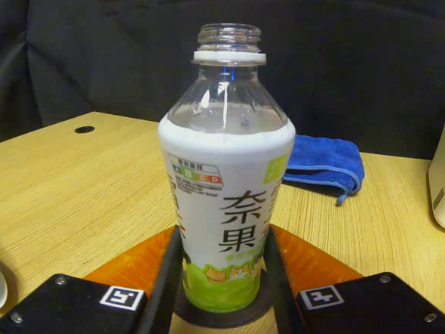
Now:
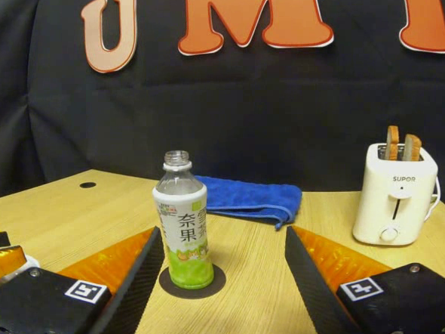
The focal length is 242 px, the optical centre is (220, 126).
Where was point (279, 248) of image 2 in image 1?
[344, 231]
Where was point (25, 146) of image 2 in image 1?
[19, 88]
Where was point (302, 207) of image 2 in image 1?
[365, 174]
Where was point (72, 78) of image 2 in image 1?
[76, 8]
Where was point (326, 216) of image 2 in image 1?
[392, 189]
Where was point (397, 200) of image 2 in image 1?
out of view
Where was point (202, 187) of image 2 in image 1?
[284, 121]
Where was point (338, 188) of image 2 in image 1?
[397, 152]
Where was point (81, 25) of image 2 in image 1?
out of view
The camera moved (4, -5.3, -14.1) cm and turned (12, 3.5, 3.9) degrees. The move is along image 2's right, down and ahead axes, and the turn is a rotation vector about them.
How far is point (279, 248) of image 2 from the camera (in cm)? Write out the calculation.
Match in image 1: (344, 231)
Lens distortion: too large to triangulate
Depth by eye ~ 33.8 cm
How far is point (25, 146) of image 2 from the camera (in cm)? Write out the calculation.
Match in image 1: (19, 88)
Lens distortion: too large to triangulate
Depth by eye ~ 75.6 cm
